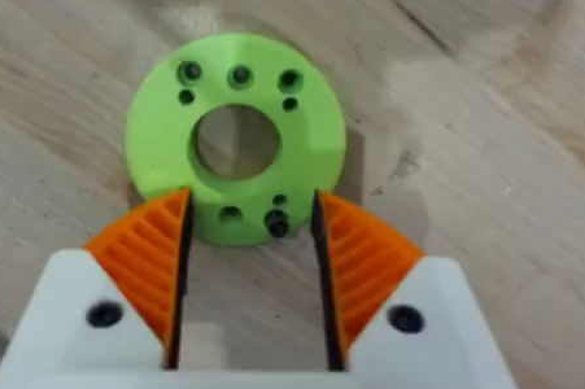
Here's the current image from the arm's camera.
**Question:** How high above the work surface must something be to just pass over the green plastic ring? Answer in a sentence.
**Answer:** It reaches 3.1 centimetres.

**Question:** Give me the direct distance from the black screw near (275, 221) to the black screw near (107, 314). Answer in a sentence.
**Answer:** They're about 10.1 centimetres apart.

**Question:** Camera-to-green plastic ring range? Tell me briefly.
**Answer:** Close to 17.2 centimetres.

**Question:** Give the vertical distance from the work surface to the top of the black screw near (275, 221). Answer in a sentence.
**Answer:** Its top is 3.1 centimetres up.

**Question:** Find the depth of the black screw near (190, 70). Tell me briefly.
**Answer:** Approximately 17.6 centimetres.

